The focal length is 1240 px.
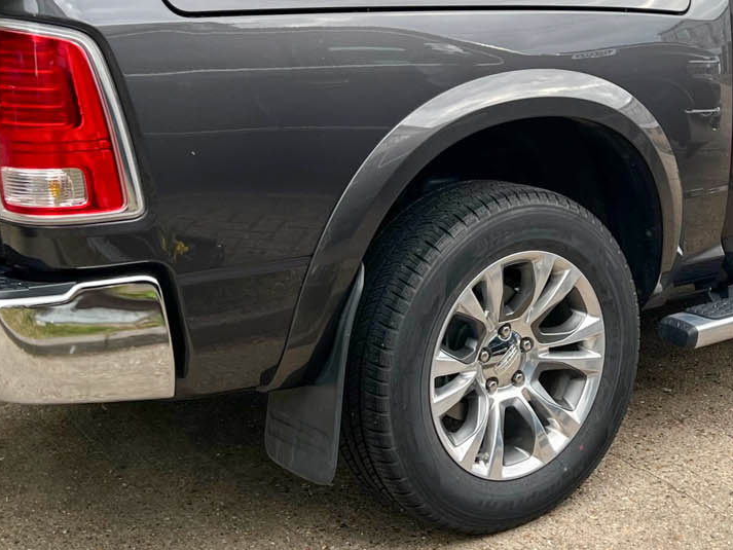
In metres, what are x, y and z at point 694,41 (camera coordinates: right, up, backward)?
(0.87, 0.62, -3.19)

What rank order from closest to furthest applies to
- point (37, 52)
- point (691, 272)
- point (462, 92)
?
point (37, 52)
point (462, 92)
point (691, 272)

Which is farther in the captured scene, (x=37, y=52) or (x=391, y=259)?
(x=391, y=259)

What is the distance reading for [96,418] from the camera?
397 cm

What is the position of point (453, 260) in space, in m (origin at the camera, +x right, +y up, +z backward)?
(0.20, 0.03, -2.84)

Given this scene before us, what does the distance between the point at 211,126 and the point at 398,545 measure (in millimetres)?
1235

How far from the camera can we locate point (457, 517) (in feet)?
9.92

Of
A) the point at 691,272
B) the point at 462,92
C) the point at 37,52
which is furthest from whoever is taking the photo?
the point at 691,272

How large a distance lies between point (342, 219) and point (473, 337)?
21.1 inches

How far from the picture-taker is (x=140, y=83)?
2.40 metres

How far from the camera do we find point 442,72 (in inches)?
109

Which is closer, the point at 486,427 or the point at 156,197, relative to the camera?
the point at 156,197

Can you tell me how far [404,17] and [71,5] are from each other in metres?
0.73

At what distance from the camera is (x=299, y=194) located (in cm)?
263

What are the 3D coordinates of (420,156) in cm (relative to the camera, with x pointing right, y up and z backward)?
(12, 26, -276)

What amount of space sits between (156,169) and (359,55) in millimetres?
508

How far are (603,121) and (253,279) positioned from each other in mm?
1003

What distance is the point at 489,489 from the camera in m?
3.05

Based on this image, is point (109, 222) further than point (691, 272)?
No

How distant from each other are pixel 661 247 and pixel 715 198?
0.21m

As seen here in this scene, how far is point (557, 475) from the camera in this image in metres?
3.16

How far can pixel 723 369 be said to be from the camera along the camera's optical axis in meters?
4.24

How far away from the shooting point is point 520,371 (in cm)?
310
